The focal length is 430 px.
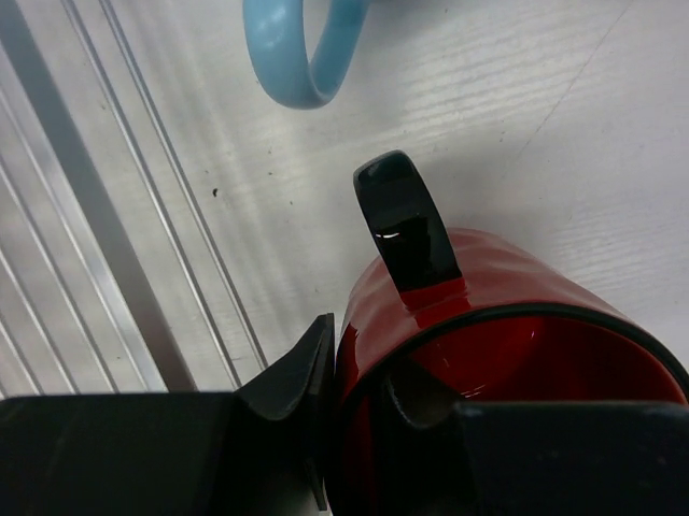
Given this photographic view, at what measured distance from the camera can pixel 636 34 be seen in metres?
0.154

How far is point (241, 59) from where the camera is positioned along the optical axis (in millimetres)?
191

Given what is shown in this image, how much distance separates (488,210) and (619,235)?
0.054 meters

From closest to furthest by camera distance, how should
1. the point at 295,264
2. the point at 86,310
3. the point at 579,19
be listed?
the point at 579,19, the point at 295,264, the point at 86,310

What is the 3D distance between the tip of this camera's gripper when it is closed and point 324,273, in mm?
63

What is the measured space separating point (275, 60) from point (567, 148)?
12.8 centimetres

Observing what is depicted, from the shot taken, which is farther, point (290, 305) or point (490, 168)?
point (290, 305)

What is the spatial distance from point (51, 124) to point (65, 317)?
115 mm

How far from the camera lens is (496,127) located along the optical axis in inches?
6.83

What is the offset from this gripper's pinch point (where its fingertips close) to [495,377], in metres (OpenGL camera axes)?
(0.062, -0.031, -0.031)

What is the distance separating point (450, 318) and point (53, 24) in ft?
0.807

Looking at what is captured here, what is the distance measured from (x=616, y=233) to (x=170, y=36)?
217 mm

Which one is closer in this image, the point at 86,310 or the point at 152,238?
the point at 152,238

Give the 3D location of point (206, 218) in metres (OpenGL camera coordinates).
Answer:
(-0.076, 0.024, -0.217)

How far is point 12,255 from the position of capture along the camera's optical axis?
0.256 metres

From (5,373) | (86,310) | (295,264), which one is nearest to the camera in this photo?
(295,264)

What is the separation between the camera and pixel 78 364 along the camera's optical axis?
268mm

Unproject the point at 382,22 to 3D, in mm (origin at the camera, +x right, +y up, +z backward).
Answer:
(12, 100, -173)

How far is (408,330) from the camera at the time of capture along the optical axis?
93 mm

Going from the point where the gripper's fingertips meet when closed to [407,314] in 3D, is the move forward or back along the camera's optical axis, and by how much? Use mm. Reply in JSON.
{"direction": "back", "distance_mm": 49}

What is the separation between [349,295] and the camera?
208mm

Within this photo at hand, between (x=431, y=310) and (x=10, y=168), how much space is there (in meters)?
0.265

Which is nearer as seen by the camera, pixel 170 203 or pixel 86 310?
pixel 170 203

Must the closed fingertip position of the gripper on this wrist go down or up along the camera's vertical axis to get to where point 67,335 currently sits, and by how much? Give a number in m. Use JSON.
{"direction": "down", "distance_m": 0.027}

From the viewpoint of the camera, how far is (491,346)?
17.9 centimetres

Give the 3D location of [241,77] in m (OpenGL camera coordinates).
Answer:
(-0.051, 0.086, -0.194)

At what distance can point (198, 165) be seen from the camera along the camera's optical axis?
0.691ft
